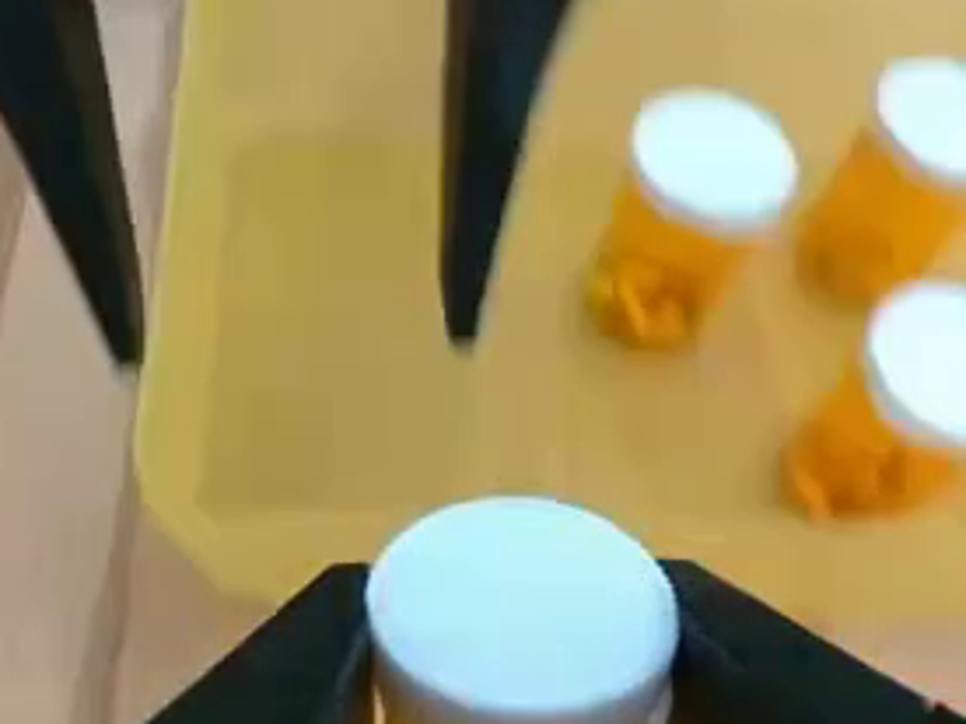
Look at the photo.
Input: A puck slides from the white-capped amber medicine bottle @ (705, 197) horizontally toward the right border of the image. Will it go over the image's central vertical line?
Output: No.
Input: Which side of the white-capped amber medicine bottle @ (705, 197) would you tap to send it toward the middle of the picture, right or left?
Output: Right.
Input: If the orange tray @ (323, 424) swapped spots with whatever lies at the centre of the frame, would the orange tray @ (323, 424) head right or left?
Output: Right.
